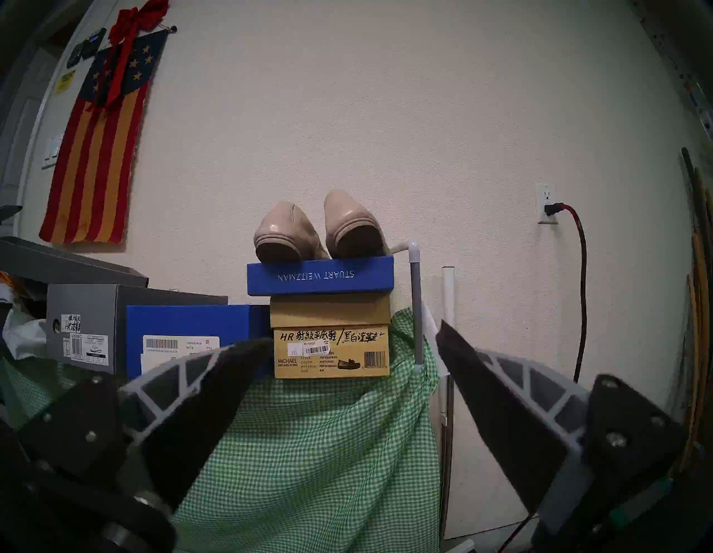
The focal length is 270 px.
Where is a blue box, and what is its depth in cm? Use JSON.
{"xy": [362, 273], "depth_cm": 29.0}
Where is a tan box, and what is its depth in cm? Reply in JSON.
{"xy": [327, 337], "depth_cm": 32.5}
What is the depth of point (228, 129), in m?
0.667
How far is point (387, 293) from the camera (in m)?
0.320
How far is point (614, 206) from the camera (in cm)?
68.8
